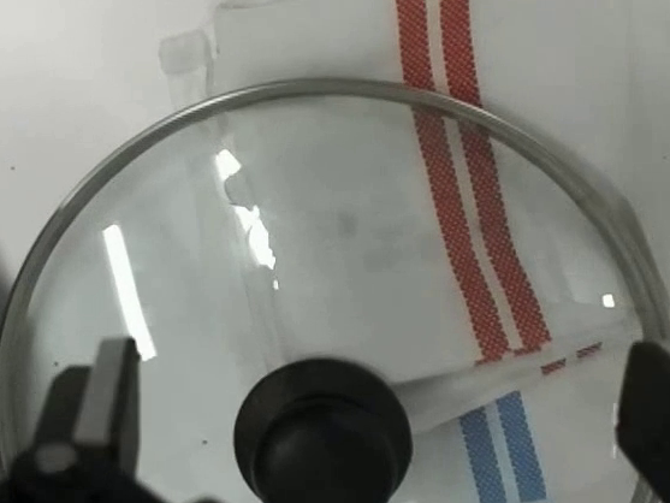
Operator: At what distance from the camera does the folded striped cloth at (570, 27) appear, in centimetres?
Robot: around 31.0 cm
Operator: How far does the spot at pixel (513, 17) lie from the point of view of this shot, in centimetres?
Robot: around 30.8 cm
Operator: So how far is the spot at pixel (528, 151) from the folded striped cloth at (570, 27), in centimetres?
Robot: around 4.3 cm
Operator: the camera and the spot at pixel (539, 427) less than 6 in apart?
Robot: no
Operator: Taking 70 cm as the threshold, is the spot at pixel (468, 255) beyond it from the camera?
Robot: no
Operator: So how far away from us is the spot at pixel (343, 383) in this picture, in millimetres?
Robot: around 305 mm
